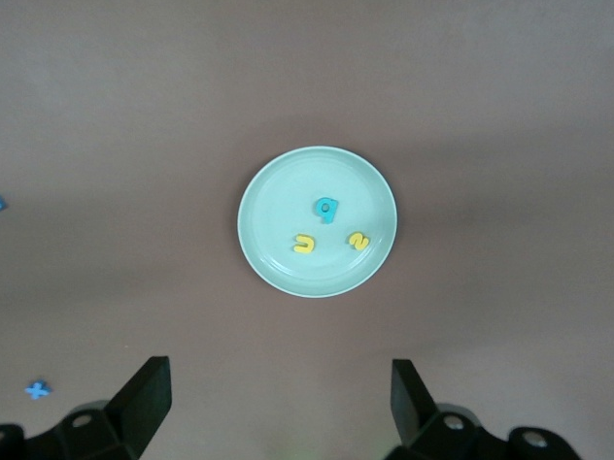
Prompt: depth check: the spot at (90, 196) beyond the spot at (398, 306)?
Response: No.

